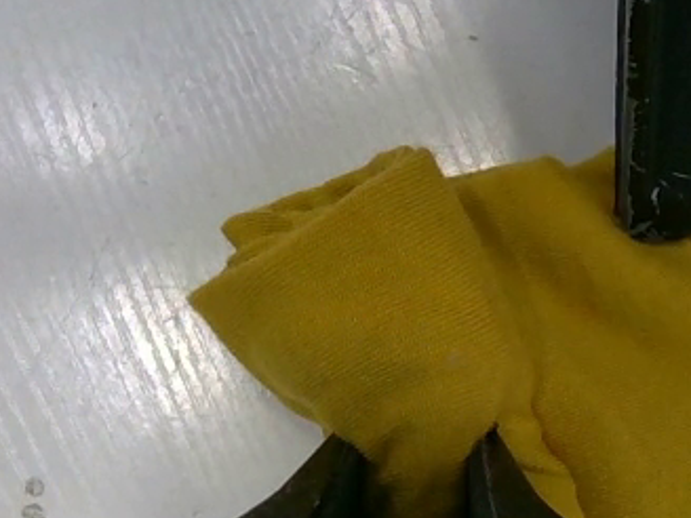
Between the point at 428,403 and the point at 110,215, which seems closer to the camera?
the point at 428,403

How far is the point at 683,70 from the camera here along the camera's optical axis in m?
0.12

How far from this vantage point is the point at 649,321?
0.505 ft

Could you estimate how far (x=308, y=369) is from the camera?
0.439 feet

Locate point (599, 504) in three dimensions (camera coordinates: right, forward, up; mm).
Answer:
(49, 151, -47)

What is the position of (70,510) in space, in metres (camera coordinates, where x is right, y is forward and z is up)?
(-0.054, 0.166, -0.050)

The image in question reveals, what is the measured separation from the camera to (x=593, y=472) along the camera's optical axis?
15.1 centimetres

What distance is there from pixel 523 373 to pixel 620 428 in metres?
0.02

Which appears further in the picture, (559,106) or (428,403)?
(559,106)

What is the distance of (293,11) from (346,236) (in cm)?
6.2

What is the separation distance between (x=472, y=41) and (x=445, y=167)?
26 mm

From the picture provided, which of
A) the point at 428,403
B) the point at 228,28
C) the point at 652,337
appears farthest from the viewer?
the point at 228,28

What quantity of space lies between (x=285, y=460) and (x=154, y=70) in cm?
8.2

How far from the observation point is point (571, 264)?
156 millimetres

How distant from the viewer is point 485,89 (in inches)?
6.62

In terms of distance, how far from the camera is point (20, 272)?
6.77 inches

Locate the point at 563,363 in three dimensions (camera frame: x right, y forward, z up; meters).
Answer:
(0.042, 0.155, -0.020)

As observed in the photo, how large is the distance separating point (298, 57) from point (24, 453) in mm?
95

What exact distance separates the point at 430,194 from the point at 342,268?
19mm

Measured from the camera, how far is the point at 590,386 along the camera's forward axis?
154 mm

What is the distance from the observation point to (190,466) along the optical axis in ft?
0.54

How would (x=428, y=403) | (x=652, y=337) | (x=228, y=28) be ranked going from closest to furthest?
1. (x=428, y=403)
2. (x=652, y=337)
3. (x=228, y=28)
